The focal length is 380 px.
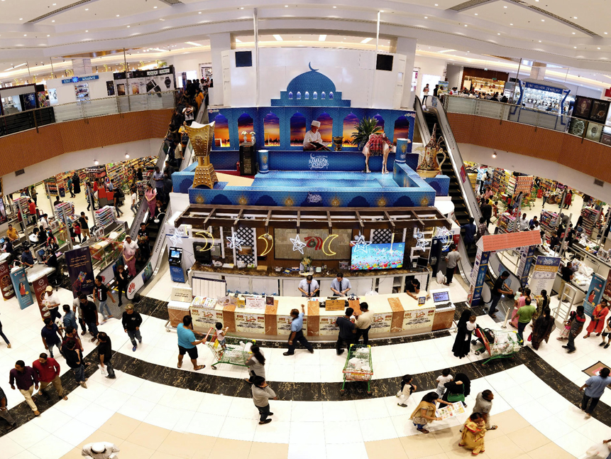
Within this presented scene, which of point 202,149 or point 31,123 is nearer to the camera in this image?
point 202,149

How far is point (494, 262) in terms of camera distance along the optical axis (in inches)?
470

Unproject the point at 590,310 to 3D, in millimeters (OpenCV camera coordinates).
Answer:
(7486, 2133, 10282)

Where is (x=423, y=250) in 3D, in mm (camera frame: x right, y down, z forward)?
(3452, 613, 11374)

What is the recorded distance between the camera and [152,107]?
19.0 m

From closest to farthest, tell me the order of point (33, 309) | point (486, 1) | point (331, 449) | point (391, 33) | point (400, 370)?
point (331, 449), point (400, 370), point (33, 309), point (486, 1), point (391, 33)

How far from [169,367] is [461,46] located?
789 inches

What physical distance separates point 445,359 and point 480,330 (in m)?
1.05

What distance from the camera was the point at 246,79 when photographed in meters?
14.5

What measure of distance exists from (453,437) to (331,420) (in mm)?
2187

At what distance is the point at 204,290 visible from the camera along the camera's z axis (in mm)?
9400

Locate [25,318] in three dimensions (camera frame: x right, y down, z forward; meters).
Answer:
(-7.72, 2.45, 10.39)

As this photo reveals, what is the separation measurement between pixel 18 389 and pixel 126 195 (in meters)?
16.3

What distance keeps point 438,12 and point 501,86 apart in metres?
17.6

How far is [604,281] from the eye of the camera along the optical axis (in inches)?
393

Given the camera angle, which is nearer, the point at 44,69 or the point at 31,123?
the point at 31,123

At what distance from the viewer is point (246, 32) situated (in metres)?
17.8

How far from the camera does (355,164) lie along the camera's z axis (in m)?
14.9

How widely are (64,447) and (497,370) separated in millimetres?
8714

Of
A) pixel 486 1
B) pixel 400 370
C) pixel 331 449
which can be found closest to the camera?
pixel 331 449

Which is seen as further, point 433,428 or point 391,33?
point 391,33

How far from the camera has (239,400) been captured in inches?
303

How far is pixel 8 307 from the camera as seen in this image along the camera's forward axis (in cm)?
1093
